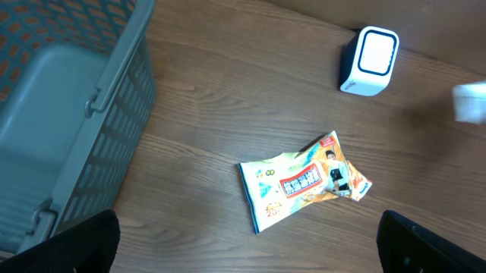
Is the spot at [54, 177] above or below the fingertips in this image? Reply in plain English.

The spot at [54, 177] appears above the fingertips in the image.

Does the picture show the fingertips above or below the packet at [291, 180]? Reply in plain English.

The fingertips appear below the packet at [291, 180] in the picture.

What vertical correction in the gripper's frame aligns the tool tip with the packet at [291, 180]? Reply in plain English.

The up/down offset of the packet at [291, 180] from the tool axis, in gripper coordinates, is 21 cm down.

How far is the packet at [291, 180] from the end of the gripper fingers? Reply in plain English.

The packet at [291, 180] is located 39 cm from the end effector's fingertips.

